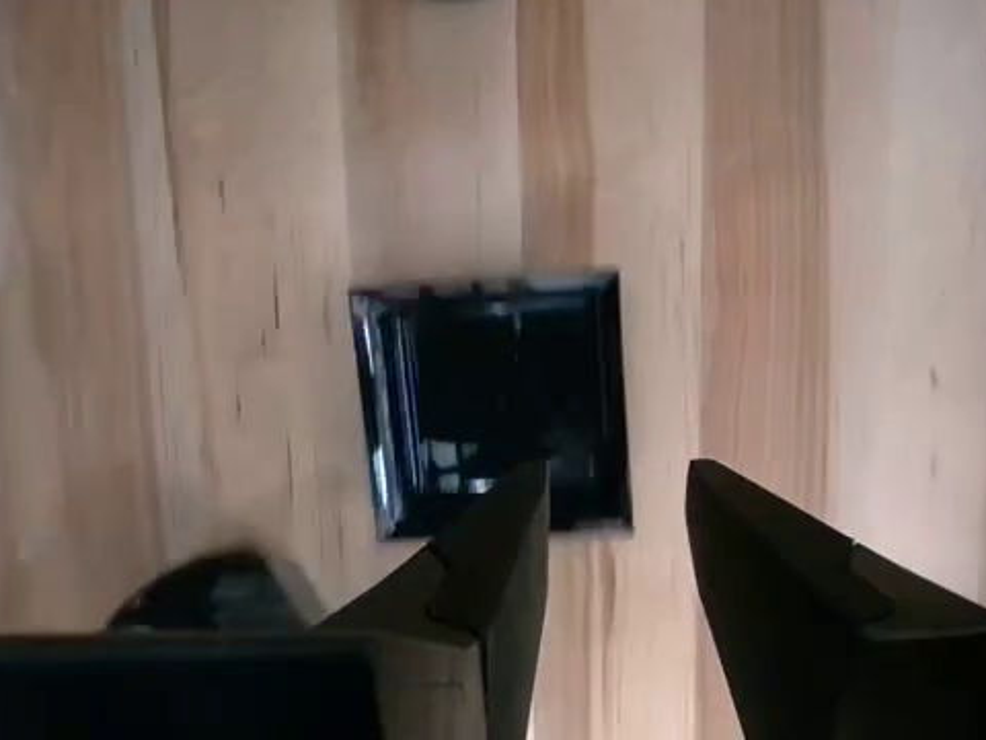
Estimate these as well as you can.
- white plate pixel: not found
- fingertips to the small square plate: 6.9 centimetres
